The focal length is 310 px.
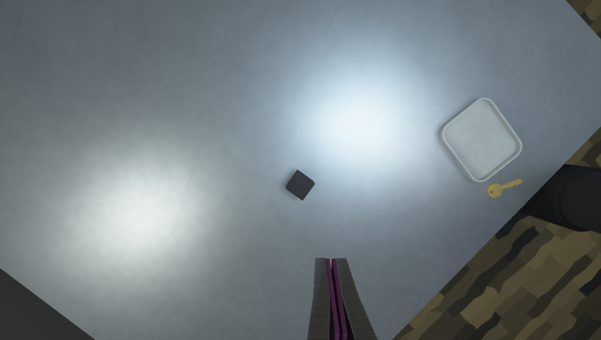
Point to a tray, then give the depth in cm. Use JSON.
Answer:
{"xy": [480, 139], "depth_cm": 41.8}

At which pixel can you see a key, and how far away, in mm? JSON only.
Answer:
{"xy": [499, 188], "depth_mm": 426}

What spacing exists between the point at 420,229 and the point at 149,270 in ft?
1.25

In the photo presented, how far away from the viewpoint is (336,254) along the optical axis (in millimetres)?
433

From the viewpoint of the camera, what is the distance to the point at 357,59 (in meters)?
0.40

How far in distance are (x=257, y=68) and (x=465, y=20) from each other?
27.9 cm

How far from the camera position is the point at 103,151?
1.330 ft

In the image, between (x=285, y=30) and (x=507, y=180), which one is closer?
(x=285, y=30)

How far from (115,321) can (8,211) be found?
205 millimetres

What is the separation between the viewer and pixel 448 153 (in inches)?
16.60

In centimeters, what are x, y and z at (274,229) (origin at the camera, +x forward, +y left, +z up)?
(42.5, 3.6, -8.3)

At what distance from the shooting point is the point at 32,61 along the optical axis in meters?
0.39

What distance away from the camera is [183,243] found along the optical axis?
16.66 inches

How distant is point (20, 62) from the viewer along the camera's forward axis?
1.278ft

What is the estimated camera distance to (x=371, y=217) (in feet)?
1.41

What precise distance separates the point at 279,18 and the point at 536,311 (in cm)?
158.1

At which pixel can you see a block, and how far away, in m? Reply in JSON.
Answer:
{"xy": [300, 185], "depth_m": 0.392}

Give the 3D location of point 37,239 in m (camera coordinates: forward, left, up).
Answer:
(0.415, 0.355, -0.093)
